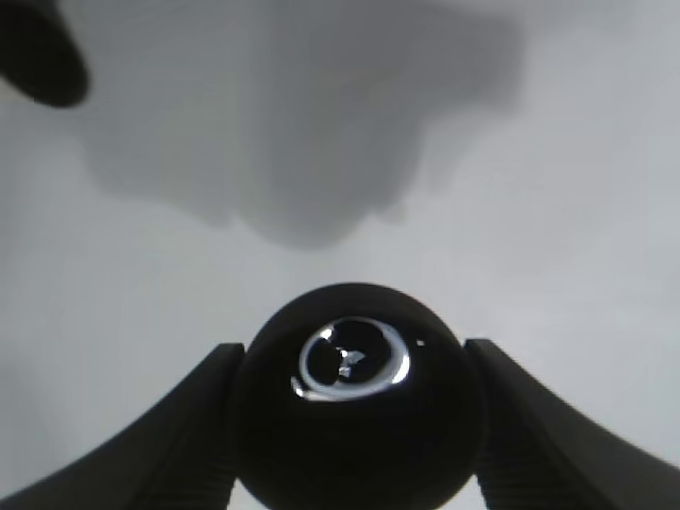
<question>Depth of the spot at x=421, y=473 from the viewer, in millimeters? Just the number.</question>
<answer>100</answer>
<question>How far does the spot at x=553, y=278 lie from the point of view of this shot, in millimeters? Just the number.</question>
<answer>252</answer>
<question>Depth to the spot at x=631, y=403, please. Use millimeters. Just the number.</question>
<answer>266</answer>
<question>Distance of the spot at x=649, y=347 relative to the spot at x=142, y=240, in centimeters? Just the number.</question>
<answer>24.5</answer>
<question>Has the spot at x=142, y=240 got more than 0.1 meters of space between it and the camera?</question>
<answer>Yep.</answer>
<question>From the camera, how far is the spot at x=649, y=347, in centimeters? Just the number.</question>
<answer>26.1</answer>
